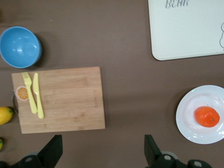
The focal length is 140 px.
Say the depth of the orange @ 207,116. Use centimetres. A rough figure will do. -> 48 centimetres from the camera.
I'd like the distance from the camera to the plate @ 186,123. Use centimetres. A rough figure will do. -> Roughly 53 centimetres from the viewpoint.
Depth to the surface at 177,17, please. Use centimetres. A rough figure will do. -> 49 centimetres or so.
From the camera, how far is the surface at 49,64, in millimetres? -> The depth is 518 millimetres.
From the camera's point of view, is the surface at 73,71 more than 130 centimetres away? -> no
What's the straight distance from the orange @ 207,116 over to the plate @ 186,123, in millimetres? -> Best guess: 79 millimetres.
